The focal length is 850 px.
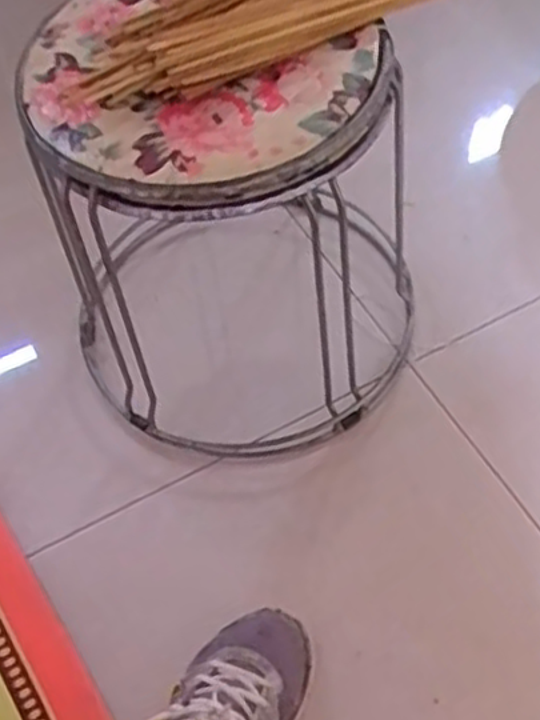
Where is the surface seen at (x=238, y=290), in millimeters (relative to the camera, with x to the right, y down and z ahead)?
(-39, -86, 1048)

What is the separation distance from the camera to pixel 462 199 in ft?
3.510

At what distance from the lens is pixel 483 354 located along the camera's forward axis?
0.906m

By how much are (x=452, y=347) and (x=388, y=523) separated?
0.214 m

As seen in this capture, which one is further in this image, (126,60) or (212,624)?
(212,624)

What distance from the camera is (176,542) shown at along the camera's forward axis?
80.8 cm

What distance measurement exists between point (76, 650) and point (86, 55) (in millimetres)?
491

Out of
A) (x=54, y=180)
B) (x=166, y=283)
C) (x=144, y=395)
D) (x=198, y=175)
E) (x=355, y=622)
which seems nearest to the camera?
(x=198, y=175)

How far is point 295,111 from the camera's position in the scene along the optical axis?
2.036ft

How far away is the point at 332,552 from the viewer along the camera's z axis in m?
0.795

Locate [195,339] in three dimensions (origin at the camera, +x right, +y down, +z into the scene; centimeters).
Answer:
(-9.1, -2.5, 104.8)

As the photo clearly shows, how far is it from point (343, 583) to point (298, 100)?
42.3 cm

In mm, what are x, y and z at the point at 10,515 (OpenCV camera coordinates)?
(-256, 153, 842)

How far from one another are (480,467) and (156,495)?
0.314m

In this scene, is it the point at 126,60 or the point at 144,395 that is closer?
the point at 126,60

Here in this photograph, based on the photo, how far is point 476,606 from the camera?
746 mm

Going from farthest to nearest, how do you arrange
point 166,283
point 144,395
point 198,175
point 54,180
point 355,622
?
point 166,283, point 144,395, point 355,622, point 54,180, point 198,175

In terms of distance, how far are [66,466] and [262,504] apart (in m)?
0.202

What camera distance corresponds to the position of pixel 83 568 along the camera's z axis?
799mm

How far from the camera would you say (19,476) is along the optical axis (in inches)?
33.98

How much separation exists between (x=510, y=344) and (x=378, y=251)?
199 millimetres

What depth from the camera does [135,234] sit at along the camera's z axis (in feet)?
3.326

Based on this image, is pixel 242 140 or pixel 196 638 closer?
pixel 242 140
